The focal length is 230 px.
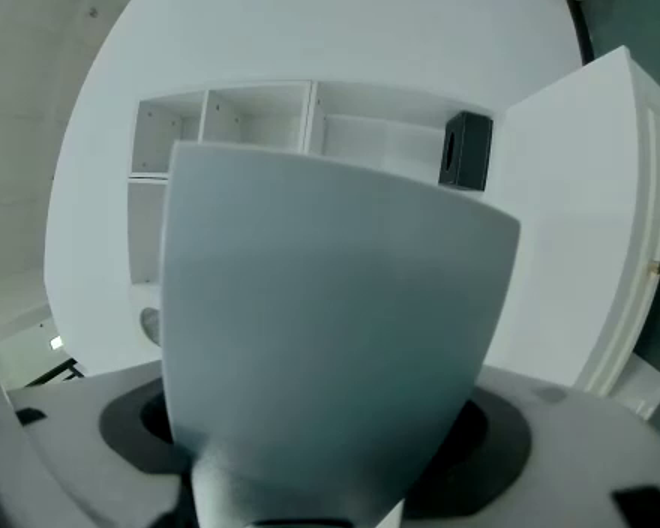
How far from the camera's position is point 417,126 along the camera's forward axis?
0.698 m

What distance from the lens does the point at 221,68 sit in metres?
0.544

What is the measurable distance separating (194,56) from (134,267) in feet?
2.779

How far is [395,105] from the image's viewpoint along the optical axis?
57.4 centimetres

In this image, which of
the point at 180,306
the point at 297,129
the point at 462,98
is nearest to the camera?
the point at 180,306

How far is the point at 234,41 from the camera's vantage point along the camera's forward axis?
508 millimetres

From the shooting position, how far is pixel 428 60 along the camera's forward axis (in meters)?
0.444

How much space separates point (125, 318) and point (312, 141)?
4.372 feet

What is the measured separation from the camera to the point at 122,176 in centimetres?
73.8

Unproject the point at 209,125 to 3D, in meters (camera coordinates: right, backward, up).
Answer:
(-0.351, -0.539, 0.410)

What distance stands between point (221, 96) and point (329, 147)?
39.8cm

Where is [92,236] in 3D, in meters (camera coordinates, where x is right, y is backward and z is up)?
(-1.318, -0.863, 0.130)

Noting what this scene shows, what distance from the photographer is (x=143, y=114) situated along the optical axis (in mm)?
533

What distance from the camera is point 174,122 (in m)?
0.686

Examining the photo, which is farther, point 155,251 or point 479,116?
point 155,251

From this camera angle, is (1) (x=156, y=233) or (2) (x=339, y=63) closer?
(2) (x=339, y=63)

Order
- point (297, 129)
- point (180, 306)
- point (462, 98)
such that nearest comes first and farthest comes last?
point (180, 306)
point (462, 98)
point (297, 129)

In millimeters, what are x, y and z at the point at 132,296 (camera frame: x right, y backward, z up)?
(-753, -685, -140)

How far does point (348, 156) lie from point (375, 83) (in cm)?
29.0

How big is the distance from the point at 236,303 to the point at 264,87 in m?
0.667

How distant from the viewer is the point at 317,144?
0.633m

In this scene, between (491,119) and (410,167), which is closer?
(491,119)

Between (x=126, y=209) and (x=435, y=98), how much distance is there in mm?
1042
